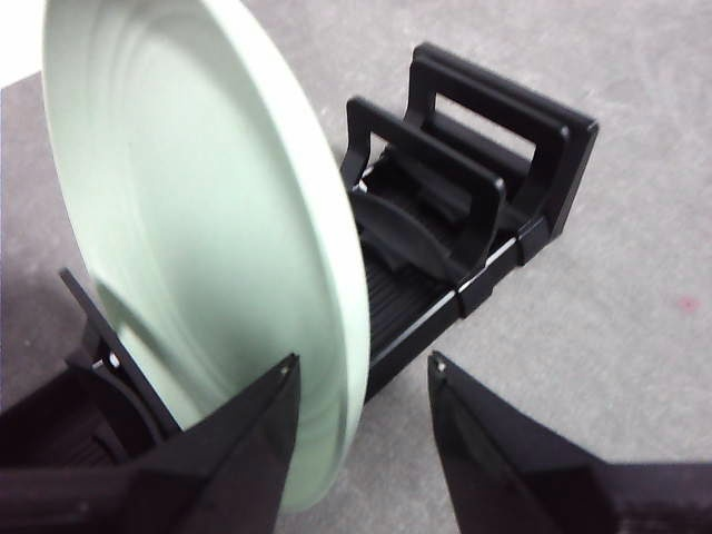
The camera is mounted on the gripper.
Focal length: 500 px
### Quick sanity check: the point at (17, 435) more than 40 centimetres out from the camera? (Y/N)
N

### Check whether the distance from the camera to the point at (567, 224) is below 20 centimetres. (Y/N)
N

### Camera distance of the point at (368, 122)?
28 centimetres

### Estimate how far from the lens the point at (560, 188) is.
27 centimetres

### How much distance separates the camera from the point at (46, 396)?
24 centimetres

